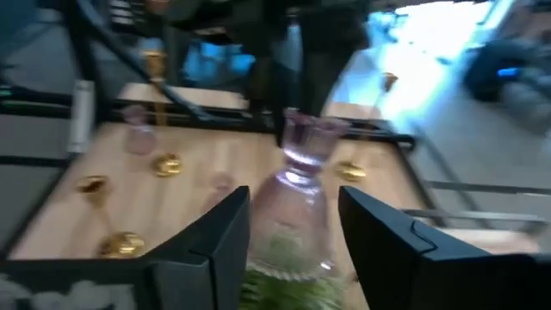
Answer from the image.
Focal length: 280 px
I want to know how far point column 500, row 28 is from the camera. Measure in feet. Roughly is fine. Leave out the unit. 10
Would the holder at column 300, row 194 be more than 0.7 feet from the camera in this shot? Write 1 for yes and 0 for no. 0
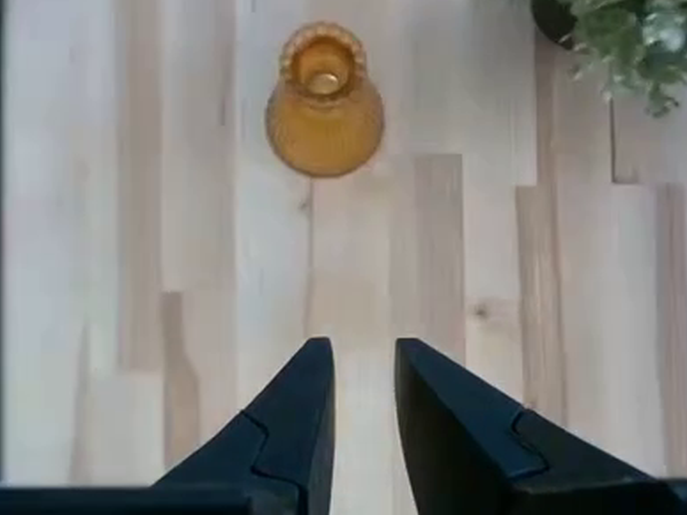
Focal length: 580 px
I want to know how far point column 160, row 296 is from the camera. Measure in feet. Roughly is fine. Leave out the unit. 1
Would point column 590, row 255 be more than 0.8 feet from the camera in this shot? Write 1 for yes and 0 for no. 1
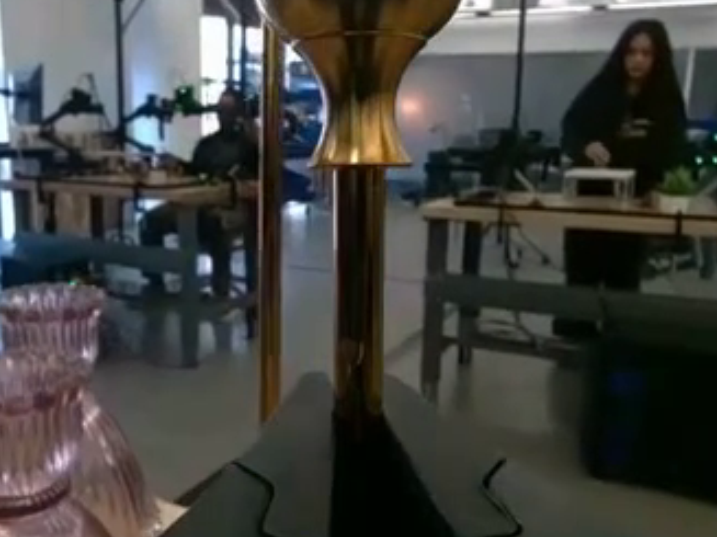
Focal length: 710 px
I want to know how far point column 555, row 454 is from the camera. Measure in feet. Roughly is fine. Leave out the unit. 8
Would point column 121, row 492 be more than 0.6 feet from the camera in this shot? Write 1 for yes and 0 for no. 1
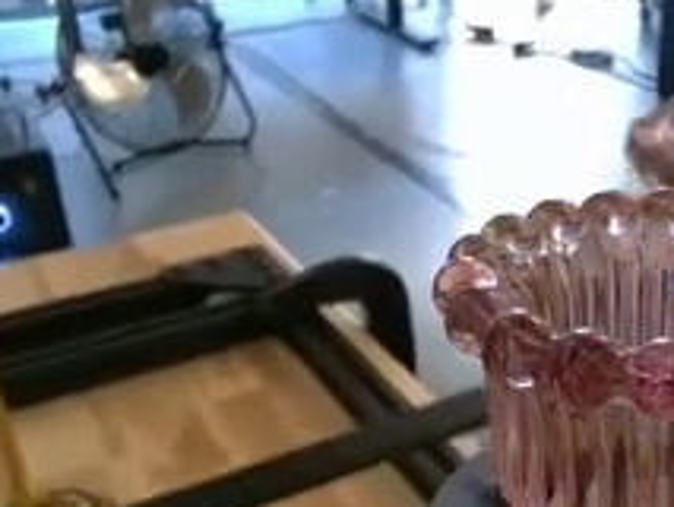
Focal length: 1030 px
I want to know how far point column 492, row 52 is from the camera. Measure in feet. Roughly is fine. Leave out the unit. 14
Would point column 257, row 33 be more than 38 feet from the camera in this shot? Write 1 for yes and 0 for no. 0
